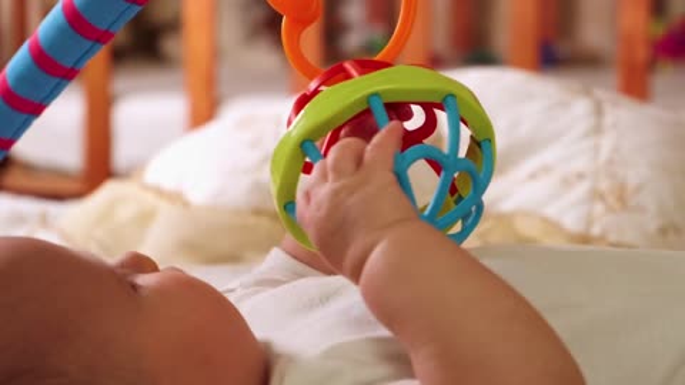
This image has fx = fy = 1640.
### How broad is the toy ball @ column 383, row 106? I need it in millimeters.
Around 100 mm across.

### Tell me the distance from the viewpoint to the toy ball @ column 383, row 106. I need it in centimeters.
Around 79.8 cm.

